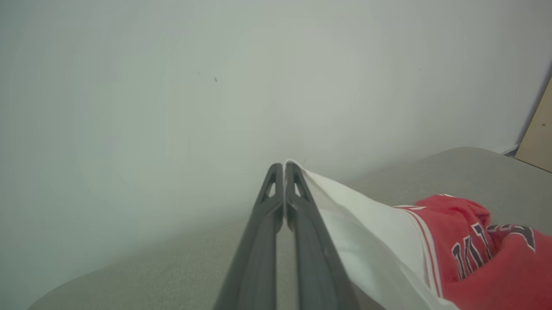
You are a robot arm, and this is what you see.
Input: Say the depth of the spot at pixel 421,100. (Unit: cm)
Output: 65.3 cm
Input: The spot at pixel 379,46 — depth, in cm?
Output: 52.9 cm
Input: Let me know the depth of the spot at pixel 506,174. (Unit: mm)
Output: 518 mm
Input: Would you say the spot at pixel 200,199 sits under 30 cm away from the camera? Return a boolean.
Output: false
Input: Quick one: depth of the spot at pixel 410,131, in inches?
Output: 27.0 in
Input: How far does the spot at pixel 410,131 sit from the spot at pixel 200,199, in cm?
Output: 69.0 cm
